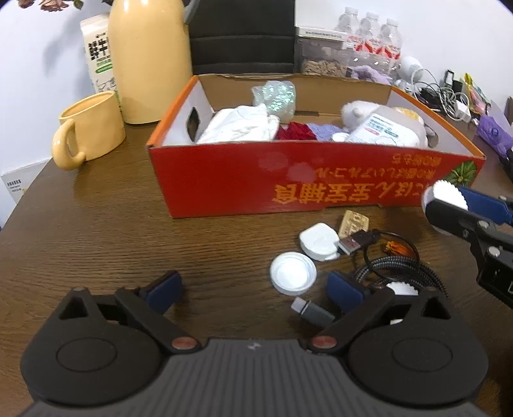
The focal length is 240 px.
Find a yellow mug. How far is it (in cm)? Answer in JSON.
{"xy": [90, 131], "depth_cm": 25.9}
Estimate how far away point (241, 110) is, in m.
0.242
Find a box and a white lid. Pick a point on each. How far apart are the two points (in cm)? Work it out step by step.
Box: pixel (288, 180), depth ≈ 17.7 cm
White lid: pixel (293, 272), depth ≈ 15.4 cm
Gap in the image plane ≈ 6.4 cm
Depth gap = 17.7 - 15.4 = 2.3 cm
Distance = sqrt(gap in the image plane^2 + depth gap^2) = sqrt(6.4^2 + 2.3^2) = 6.8 cm
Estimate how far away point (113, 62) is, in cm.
28.2
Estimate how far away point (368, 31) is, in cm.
43.2
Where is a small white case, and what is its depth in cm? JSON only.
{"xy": [319, 241], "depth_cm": 16.9}
